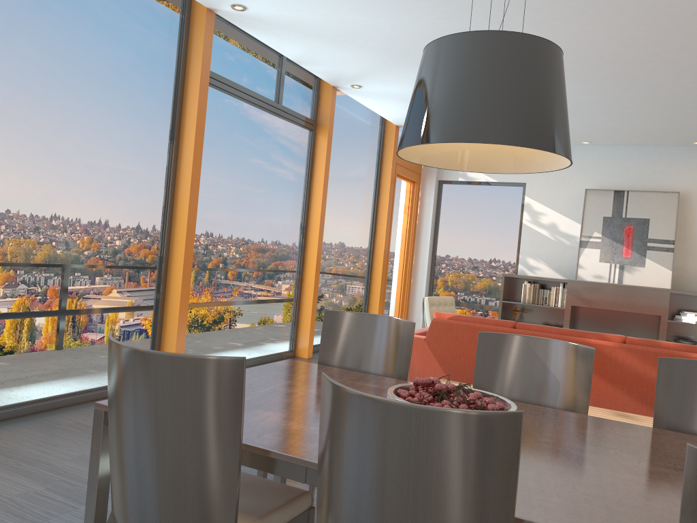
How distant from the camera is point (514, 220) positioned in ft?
30.8

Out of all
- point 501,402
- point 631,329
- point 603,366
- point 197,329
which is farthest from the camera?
point 631,329

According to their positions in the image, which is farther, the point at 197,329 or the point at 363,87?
the point at 363,87

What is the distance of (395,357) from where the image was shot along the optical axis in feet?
9.37

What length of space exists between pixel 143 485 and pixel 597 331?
300 inches

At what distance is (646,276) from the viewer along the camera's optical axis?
8.16 m

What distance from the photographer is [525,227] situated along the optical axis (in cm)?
924

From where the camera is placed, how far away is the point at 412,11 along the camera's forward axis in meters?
4.64

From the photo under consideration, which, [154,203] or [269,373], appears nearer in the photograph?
[269,373]

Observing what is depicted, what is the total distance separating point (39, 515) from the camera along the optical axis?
2.61 meters

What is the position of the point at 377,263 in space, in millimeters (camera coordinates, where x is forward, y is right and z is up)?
(8723, 418, -101)

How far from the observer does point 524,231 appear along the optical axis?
923 cm

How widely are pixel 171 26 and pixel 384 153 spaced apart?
4.34 metres

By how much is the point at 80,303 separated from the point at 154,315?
739 mm

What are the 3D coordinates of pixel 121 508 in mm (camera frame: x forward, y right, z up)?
(1653, -622, -690)

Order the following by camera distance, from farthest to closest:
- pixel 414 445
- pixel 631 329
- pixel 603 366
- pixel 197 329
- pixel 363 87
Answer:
pixel 631 329, pixel 363 87, pixel 197 329, pixel 603 366, pixel 414 445

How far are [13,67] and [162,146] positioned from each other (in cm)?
132

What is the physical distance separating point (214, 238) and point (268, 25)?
76.6 inches

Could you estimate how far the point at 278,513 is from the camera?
1.79 meters

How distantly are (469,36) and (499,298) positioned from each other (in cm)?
724

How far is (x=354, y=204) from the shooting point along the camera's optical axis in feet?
26.7

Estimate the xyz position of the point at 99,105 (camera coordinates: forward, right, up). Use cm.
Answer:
(431, -178, 107)

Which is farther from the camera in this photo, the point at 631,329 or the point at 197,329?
the point at 631,329
